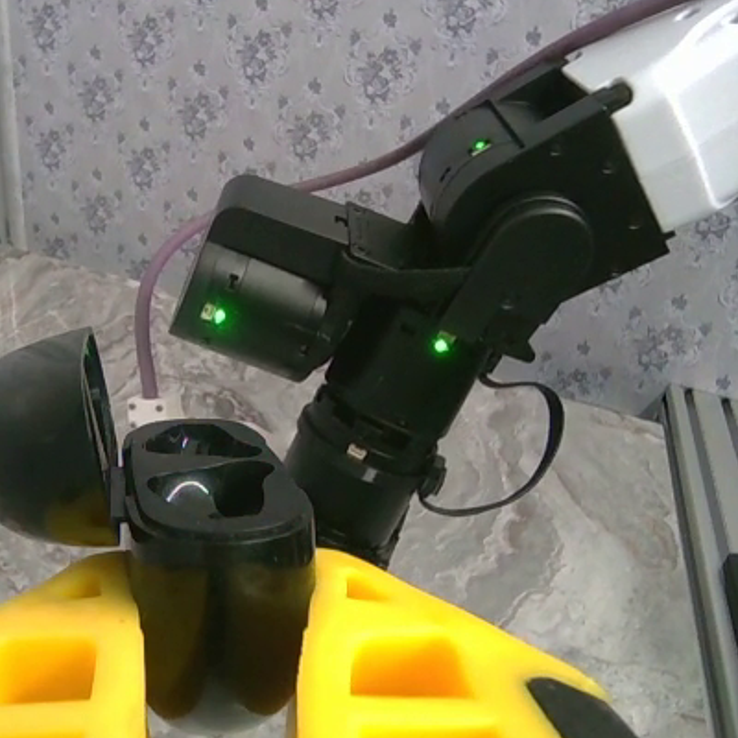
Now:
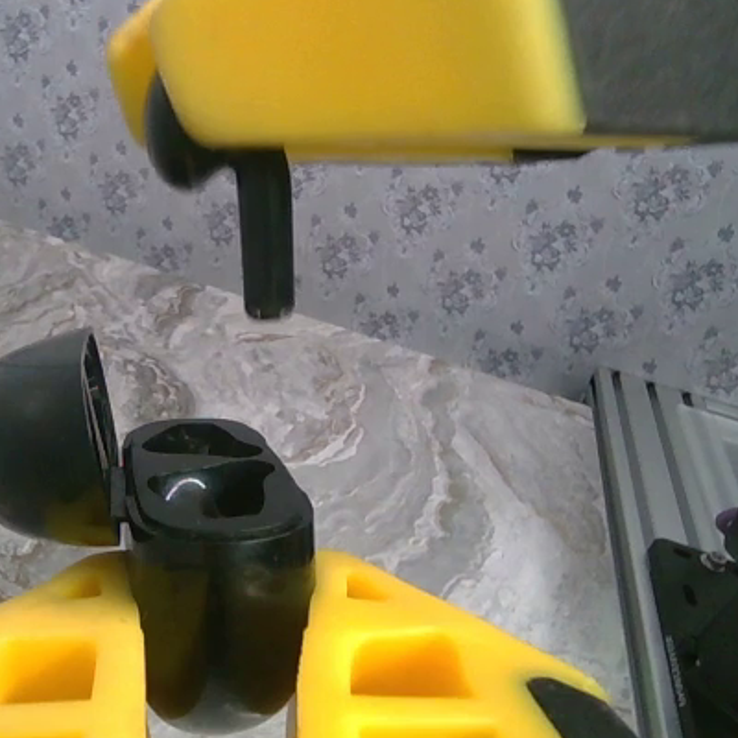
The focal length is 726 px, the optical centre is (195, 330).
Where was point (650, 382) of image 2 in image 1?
[724, 398]
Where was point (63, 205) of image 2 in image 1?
[140, 250]
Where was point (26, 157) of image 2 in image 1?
[105, 207]
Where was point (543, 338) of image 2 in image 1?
[610, 358]
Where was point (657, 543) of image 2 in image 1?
[731, 558]
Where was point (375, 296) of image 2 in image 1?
hidden
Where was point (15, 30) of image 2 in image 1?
[92, 93]
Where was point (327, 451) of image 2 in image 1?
hidden
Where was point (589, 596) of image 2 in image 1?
[660, 610]
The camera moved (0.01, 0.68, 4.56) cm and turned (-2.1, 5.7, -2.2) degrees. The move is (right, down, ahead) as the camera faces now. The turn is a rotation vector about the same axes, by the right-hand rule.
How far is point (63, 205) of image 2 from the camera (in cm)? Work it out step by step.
Match in image 1: (140, 250)
Lens distortion: small
With the camera's turn undone = (140, 250) rotated by (2.1, -5.7, 2.2) degrees = (70, 218)
Disparity in y = 218 - 205 = 13 px
Pixels from centre = 218 - 330 = -112 px
Depth = (focal length * move down - pixels from centre * move ahead) / disparity = (726 * 0.68 - (-112) * 4.56) / 13 = (493.68 - (-510.72)) / 13 = 1004.4 / 13 = 77.3 cm
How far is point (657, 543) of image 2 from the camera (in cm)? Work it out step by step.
Match in image 1: (731, 558)
Lens distortion: too large to triangulate
Estimated depth: about 46.0 cm
